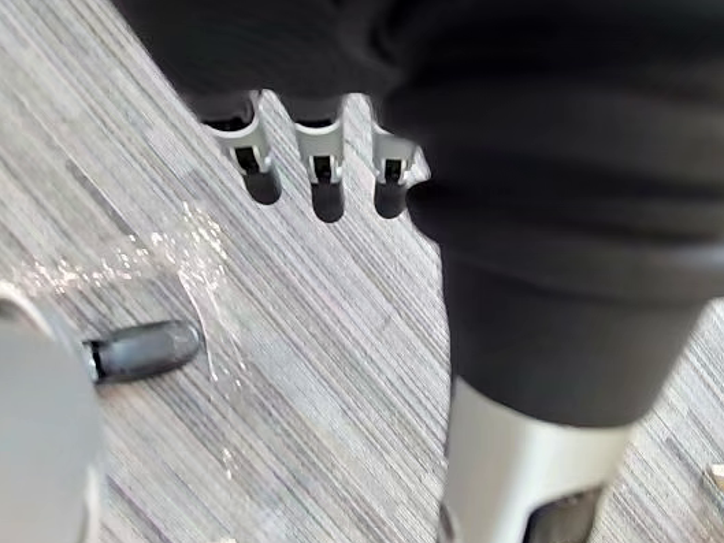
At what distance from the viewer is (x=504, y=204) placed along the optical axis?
0.061 metres

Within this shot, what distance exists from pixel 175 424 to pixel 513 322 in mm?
567

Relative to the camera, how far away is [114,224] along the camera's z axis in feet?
1.721

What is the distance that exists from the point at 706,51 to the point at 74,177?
61.8cm

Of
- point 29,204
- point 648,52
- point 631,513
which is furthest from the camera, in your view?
point 631,513

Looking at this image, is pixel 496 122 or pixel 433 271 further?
pixel 433 271

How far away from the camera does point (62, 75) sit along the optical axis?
0.520 meters

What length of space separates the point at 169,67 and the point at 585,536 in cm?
14.3

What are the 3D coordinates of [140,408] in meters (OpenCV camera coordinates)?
(-0.276, 0.171, 0.523)

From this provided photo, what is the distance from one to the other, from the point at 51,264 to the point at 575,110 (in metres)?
0.605

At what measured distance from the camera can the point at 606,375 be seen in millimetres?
78

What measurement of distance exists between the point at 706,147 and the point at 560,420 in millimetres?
58

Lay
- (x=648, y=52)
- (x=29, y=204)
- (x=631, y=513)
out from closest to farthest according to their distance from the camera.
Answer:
1. (x=648, y=52)
2. (x=29, y=204)
3. (x=631, y=513)

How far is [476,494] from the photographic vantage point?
104mm

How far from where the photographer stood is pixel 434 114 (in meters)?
0.067

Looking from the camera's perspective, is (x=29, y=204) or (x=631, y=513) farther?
(x=631, y=513)

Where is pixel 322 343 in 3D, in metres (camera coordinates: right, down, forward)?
(-0.055, 0.102, 0.575)

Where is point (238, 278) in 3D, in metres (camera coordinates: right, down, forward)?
(-0.164, 0.010, 0.555)

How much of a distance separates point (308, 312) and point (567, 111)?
0.528 meters

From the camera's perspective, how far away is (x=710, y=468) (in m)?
0.683

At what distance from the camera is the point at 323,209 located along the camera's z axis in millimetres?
184

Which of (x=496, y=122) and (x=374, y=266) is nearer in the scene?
(x=496, y=122)

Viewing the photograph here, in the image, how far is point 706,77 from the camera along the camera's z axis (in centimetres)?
5.9
